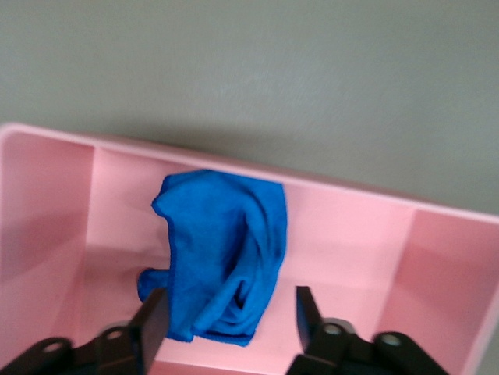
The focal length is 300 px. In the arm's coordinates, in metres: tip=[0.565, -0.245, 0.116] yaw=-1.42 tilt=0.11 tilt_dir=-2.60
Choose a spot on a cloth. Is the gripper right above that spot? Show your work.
Cloth: pixel (230, 316)
Where the gripper would land: (232, 236)
Offset right in the picture ~ -0.003 m
Offset up in the picture ~ -0.069 m
Picture right, in the arm's axes = (cos(yaw), sin(yaw)) = (cos(-1.42), sin(-1.42)) = (0.150, -0.989)
Picture up, in the arm's axes = (-sin(yaw), cos(yaw)) = (0.989, 0.150)
Move = offset right * picture right + offset up * picture up = -0.003 * (0.150, -0.989) + (-0.069) * (0.989, 0.150) = (-0.069, -0.007) m
Target = tip + move = (0.565, -0.245) + (-0.069, -0.007) = (0.496, -0.252) m
Length of the move = sqrt((-0.069)**2 + (-0.007)**2) = 0.069 m
Lined up (within 0.02 m)? 0.069 >= 0.02, so no
